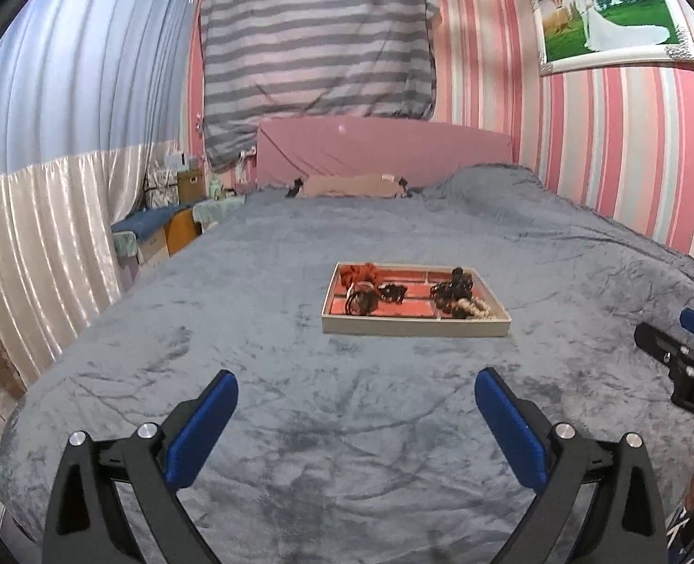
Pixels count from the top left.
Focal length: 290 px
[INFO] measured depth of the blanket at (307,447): 28.0 cm
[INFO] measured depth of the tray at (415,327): 45.9 cm
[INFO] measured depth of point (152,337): 43.8 cm
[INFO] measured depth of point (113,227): 139.5 cm
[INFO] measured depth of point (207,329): 47.3 cm
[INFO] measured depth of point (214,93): 171.0 cm
